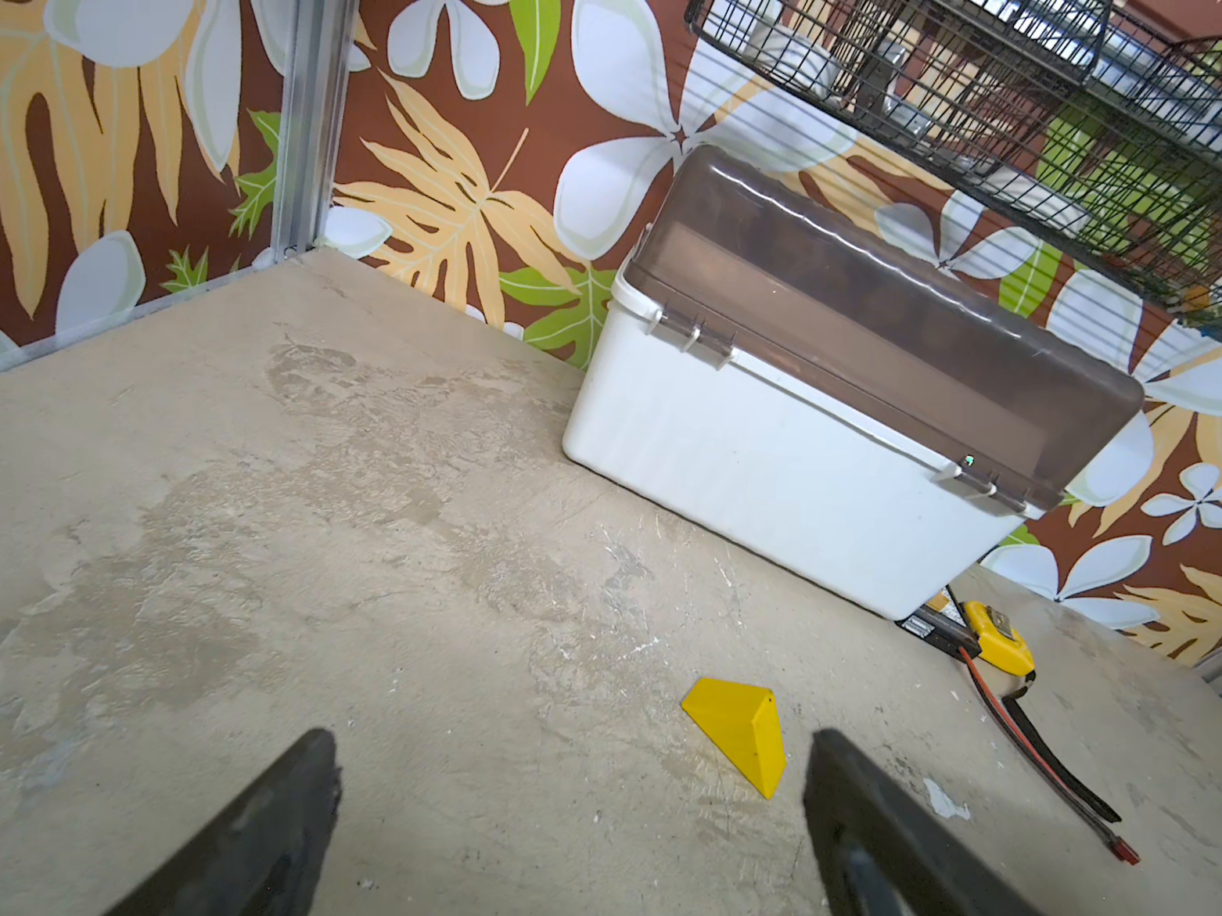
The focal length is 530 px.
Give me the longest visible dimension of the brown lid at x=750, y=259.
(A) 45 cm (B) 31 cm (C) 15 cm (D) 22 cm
B
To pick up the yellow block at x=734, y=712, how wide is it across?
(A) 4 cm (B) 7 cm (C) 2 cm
A
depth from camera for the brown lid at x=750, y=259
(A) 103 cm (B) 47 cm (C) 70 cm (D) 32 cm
D
